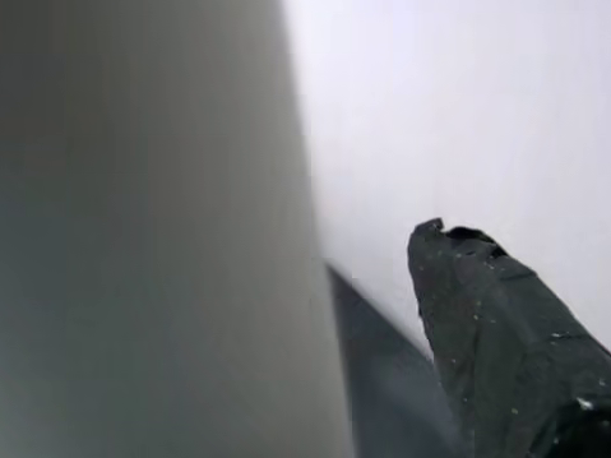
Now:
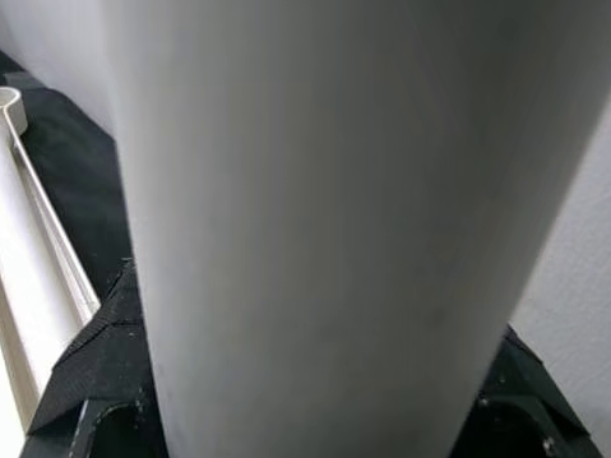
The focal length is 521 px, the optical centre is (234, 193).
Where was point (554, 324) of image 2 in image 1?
out of view
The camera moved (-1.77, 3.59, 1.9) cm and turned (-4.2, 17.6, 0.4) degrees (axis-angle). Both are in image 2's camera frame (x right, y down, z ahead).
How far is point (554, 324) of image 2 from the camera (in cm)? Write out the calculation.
In image 1: out of view, so can't triangulate
Depth ≈ 25.0 cm
